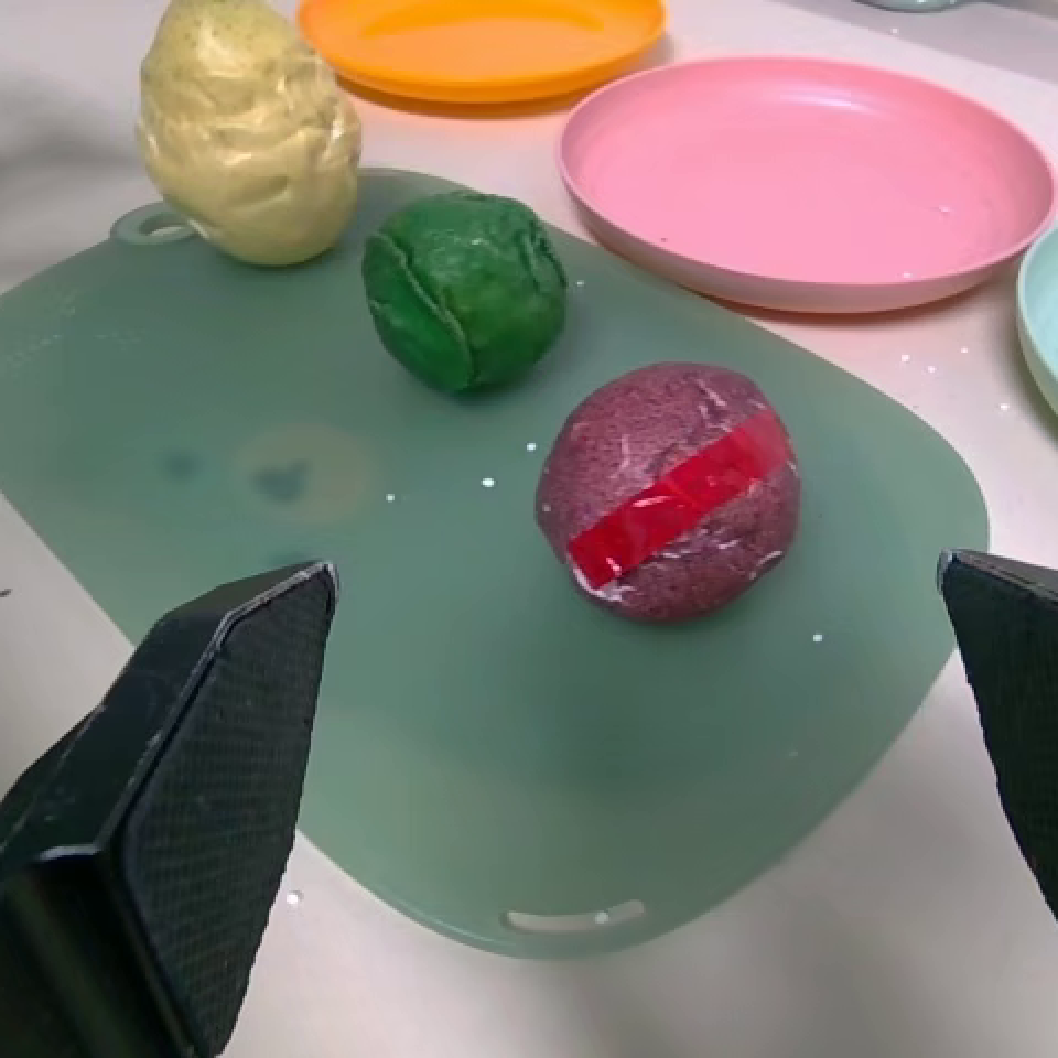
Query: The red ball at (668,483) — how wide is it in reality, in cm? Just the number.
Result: 5.8
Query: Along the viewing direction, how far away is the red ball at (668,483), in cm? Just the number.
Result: 18.4
